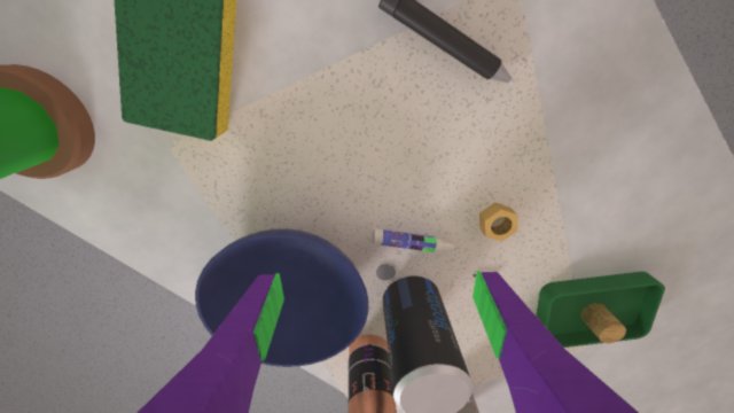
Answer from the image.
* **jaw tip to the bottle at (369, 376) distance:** 0.261 m
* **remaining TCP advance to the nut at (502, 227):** 0.184 m
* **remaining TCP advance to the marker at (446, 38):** 0.175 m
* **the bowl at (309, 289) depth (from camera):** 0.365 m
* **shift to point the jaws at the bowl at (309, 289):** left 0.070 m, down 0.159 m
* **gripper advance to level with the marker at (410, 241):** 0.170 m
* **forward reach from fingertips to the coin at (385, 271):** 0.180 m
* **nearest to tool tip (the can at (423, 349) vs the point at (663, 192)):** the can at (423, 349)
